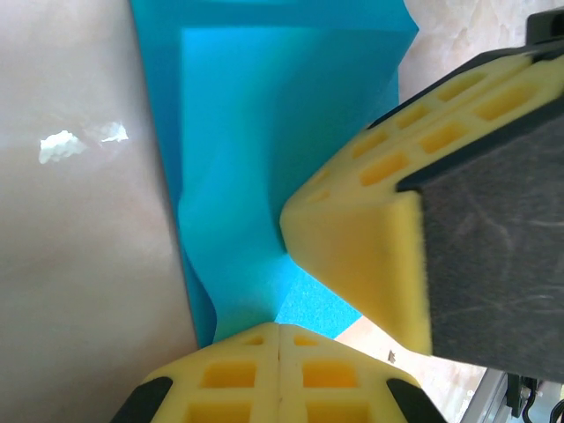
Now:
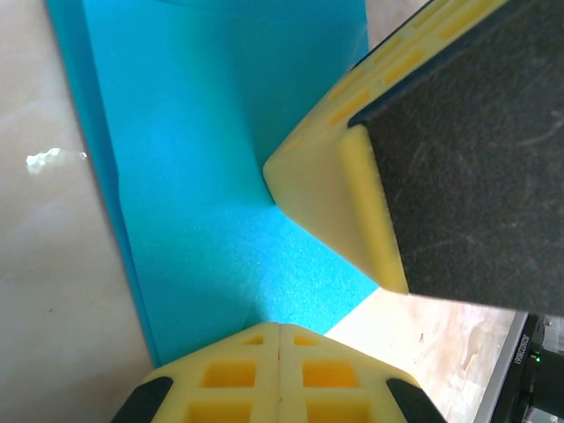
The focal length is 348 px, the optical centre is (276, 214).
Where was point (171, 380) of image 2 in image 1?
on the gripper
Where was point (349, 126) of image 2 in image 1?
moved
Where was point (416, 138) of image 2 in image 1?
moved
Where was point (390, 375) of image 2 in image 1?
on the gripper
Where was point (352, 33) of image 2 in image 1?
moved
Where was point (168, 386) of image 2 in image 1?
on the gripper
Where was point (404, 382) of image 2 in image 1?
on the gripper
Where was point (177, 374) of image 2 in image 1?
on the gripper
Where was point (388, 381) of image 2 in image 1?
on the gripper
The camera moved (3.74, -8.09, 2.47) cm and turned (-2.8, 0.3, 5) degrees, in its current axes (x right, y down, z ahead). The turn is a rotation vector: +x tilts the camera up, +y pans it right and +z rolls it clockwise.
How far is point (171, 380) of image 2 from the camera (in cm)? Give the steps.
Match in image 1: it moves with the camera, so can't triangulate
Estimated depth ≈ 6.3 cm
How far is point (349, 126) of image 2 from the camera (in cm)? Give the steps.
Match in image 1: it moved, so can't triangulate
Estimated depth ≈ 5.3 cm
